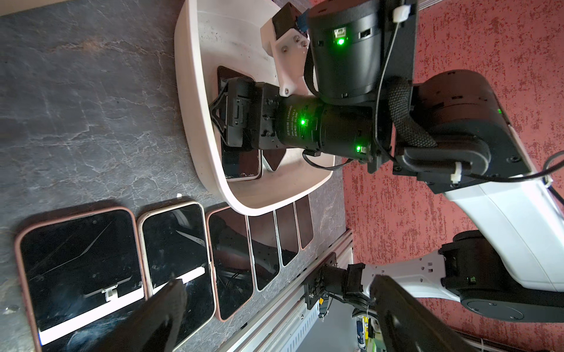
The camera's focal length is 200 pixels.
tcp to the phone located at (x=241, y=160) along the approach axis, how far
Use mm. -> 229 millimetres
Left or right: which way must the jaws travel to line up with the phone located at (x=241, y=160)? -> left
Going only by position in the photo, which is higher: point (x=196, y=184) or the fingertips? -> point (x=196, y=184)
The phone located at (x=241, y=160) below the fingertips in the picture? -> no
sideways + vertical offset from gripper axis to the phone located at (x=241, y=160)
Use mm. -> 60 millimetres left and 36 millimetres down
